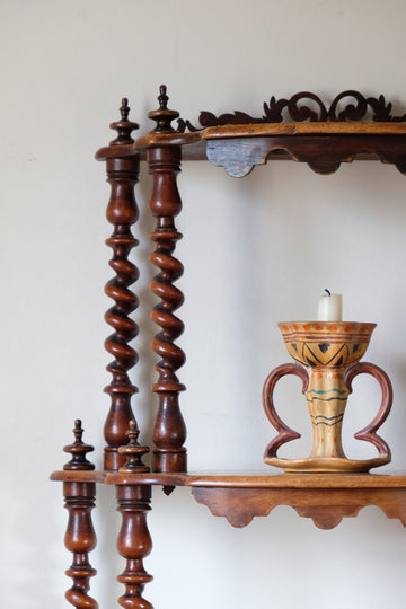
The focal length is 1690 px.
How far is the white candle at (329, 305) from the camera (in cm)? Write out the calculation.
Opposite edges: (327, 288), (327, 322)
Real span ≈ 3.2 cm
Span in pixels = 322 − 288 = 34 px
Depth = focal length × real span / span in pixels = 1690 × 3.2 / 34 = 159.1 cm
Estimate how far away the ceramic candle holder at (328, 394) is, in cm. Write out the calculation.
Opposite edges: (327, 322), (327, 473)
Real span ≈ 14.7 cm
Span in pixels = 473 − 322 = 151 px
Depth = focal length × real span / span in pixels = 1690 × 14.7 / 151 = 164.5 cm
